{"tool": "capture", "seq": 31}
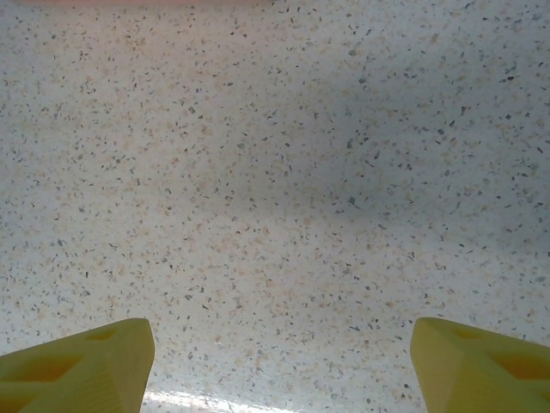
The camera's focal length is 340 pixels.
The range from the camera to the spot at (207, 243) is 19.9 centimetres.
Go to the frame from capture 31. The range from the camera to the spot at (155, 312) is 20.2 centimetres.
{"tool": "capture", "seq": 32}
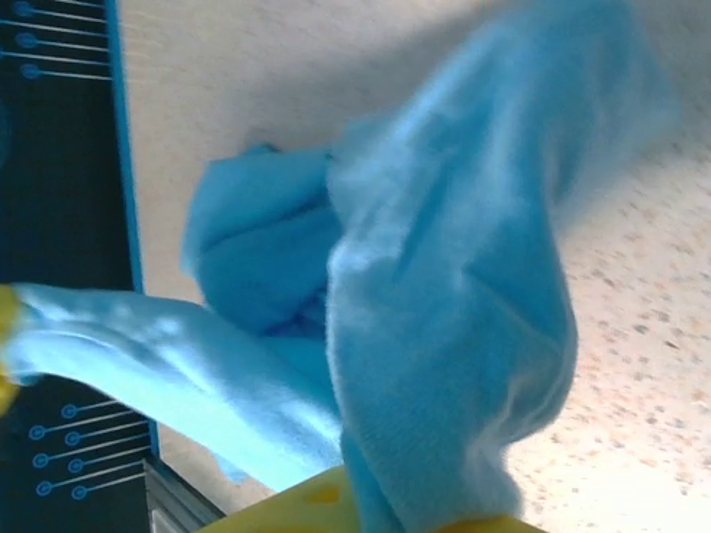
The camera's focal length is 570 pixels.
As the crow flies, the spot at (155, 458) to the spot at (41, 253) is 30.2 centimetres.
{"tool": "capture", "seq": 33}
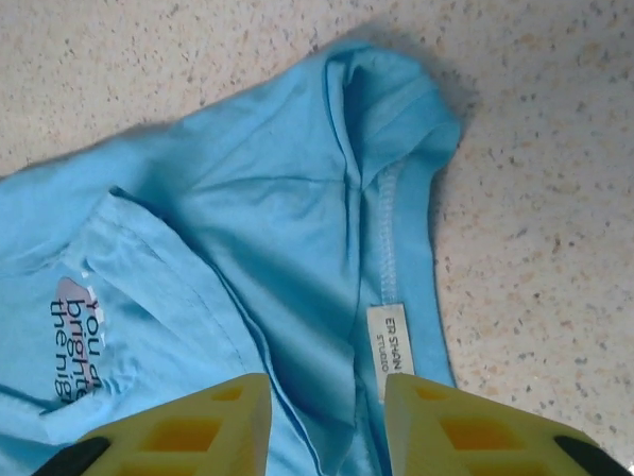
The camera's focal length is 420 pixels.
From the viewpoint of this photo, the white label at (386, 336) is 18.2 centimetres away.
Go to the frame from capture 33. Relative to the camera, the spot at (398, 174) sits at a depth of 16.9 centimetres.
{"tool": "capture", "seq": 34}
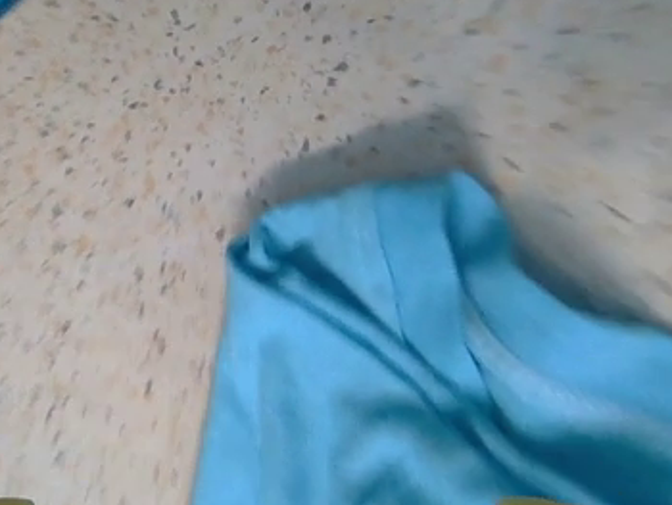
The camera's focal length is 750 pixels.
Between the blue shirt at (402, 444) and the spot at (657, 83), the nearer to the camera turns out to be the spot at (657, 83).
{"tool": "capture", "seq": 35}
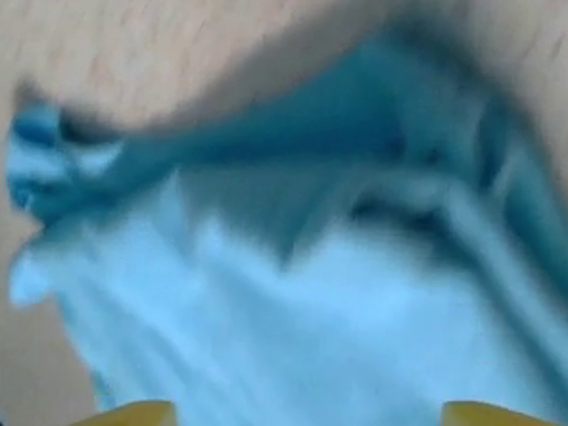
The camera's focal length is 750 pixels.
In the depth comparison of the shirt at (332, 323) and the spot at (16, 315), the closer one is the shirt at (332, 323).
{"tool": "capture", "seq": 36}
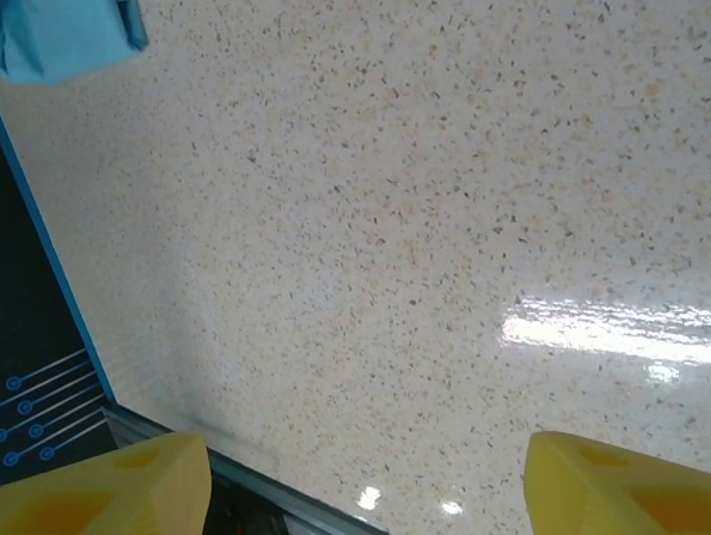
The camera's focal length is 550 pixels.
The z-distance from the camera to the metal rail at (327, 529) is 46.1 centimetres.
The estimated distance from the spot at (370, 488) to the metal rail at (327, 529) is 9.6 centimetres.
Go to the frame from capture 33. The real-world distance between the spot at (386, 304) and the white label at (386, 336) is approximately 1.4 centimetres.
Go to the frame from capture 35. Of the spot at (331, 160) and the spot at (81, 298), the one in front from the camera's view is the spot at (331, 160).
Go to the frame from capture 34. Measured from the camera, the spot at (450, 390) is 16.9 centimetres away.
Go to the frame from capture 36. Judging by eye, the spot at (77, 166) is 53.3 centimetres from the camera.
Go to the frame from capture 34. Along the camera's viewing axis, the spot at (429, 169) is 16.9 centimetres out.
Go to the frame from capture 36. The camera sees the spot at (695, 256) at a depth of 19.3 centimetres.
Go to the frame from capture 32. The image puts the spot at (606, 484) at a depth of 22.6 centimetres.
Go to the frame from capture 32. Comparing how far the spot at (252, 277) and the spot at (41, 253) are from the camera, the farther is the spot at (41, 253).
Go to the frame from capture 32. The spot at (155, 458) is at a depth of 74.6 centimetres.
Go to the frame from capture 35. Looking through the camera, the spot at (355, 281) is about 15.9 centimetres away.
